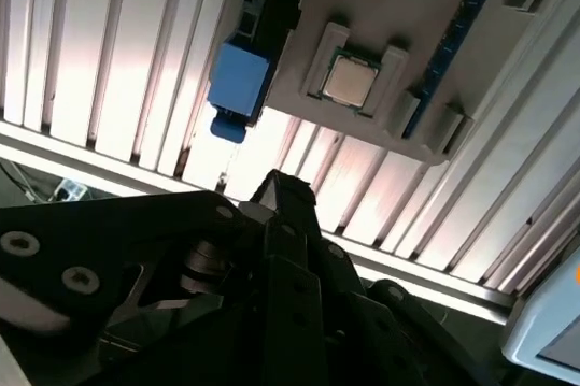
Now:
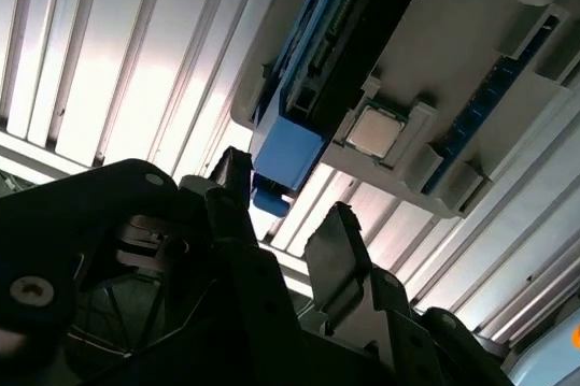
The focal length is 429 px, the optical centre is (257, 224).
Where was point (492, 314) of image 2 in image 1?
[496, 262]
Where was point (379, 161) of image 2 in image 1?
[358, 111]
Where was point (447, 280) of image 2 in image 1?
[444, 230]
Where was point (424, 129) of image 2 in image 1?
[398, 73]
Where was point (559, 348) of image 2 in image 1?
[564, 290]
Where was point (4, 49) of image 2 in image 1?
out of view
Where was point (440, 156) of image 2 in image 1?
[417, 98]
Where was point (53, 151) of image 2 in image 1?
[48, 134]
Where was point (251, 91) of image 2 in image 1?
hidden
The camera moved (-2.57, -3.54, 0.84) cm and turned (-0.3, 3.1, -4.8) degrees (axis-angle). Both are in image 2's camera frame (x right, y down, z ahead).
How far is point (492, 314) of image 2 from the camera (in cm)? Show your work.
Match in image 1: (496, 262)
Lens distortion: small
With the camera's turn undone = (496, 262) rotated by (0.3, -3.1, 4.8) degrees = (463, 277)
Parallax in y = 277 - 314 = -37 px
Pixels from centre = 277 - 224 = 53 px
Depth = (focal length * move down - pixels from centre * move ahead) / parallax = (429 * (-3.54) - 53 * 0.84) / (-37) = (-1518.66 - 44.52) / (-37) = -1563.18 / (-37) = 42.2 cm
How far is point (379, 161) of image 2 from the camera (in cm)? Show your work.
Match in image 1: (358, 111)
Lens distortion: small
With the camera's turn undone = (358, 111) rotated by (0.3, -3.1, 4.8) degrees = (343, 118)
Parallax in y = 118 - 161 = -43 px
Pixels from centre = 118 - 224 = -106 px
Depth = (focal length * move down - pixels from centre * move ahead) / parallax = (429 * (-3.54) - (-106) * 0.84) / (-43) = (-1518.66 - (-89.04)) / (-43) = -1429.62 / (-43) = 33.2 cm
